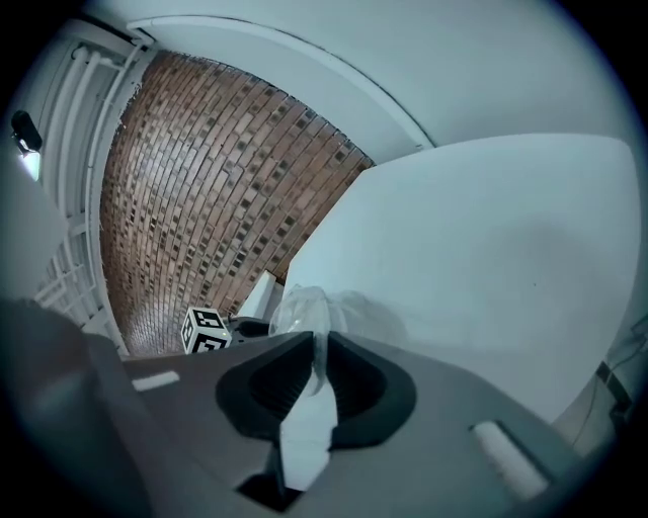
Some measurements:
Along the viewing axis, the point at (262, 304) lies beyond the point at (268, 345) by 23.6in.
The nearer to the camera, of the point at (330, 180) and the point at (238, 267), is the point at (330, 180).
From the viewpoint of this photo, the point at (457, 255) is 4.9in away.
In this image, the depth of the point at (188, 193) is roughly 26.3in.
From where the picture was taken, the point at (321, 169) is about 27.4in away.
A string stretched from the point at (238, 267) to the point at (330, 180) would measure 29.1in.
